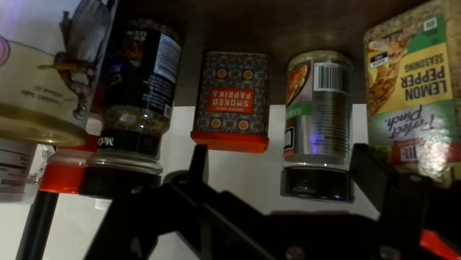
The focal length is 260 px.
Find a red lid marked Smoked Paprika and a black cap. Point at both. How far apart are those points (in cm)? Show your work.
Red lid marked Smoked Paprika: at (232, 98), depth ≈ 22.0 cm
Black cap: at (317, 185), depth ≈ 19.6 cm
Difference in the image plane ≈ 9.2 cm
Depth difference = 22.0 − 19.6 = 2.4 cm
Total distance = √(difference in the image plane² + depth difference²) = √(9.2² + 2.4²) = 9.5 cm
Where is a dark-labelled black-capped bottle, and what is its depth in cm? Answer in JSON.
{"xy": [139, 79], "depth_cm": 18.7}
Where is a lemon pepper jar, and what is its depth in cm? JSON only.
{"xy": [411, 79], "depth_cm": 15.6}
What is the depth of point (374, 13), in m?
0.17
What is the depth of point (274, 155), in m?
0.41
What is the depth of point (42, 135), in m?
0.14
